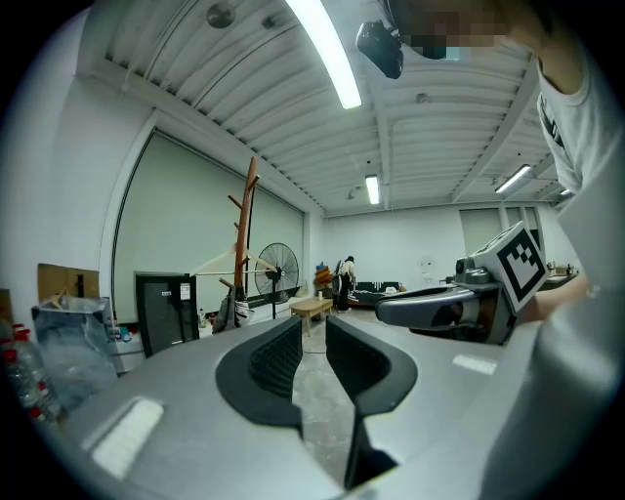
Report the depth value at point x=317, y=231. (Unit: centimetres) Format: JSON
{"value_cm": 411.1}

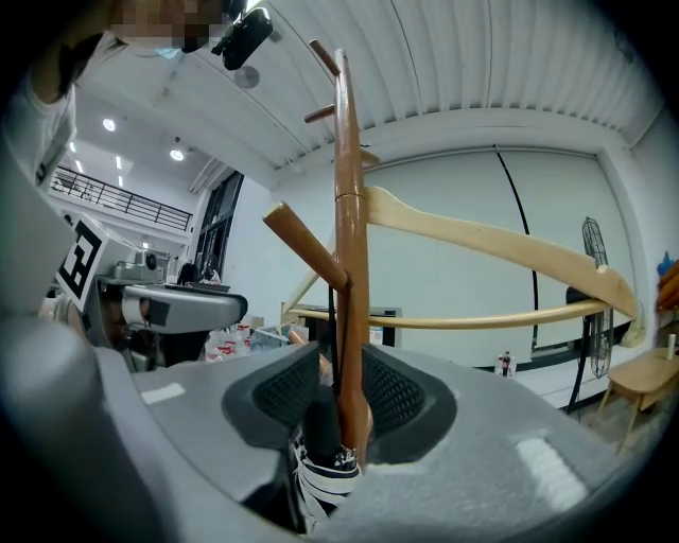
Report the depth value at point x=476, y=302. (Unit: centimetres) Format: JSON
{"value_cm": 103.5}

